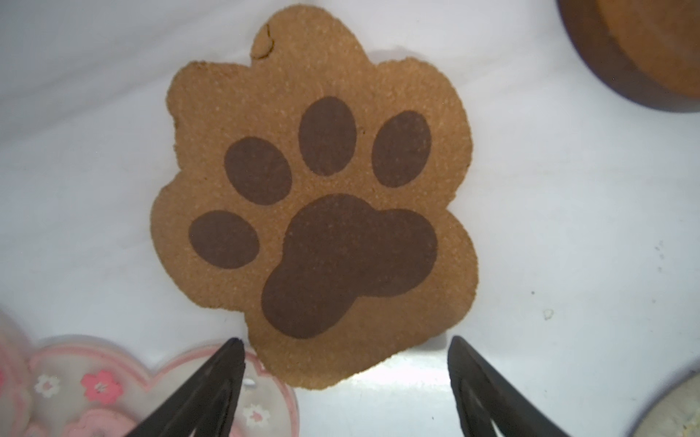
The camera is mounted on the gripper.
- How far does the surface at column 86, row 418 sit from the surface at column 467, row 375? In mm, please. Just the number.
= 154
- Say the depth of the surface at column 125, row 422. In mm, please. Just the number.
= 103
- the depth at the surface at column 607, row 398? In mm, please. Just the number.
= 104
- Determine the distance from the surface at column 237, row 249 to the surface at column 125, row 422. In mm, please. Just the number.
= 88
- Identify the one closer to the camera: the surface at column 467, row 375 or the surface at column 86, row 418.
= surface at column 467, row 375
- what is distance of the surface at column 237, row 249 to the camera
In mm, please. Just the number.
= 91
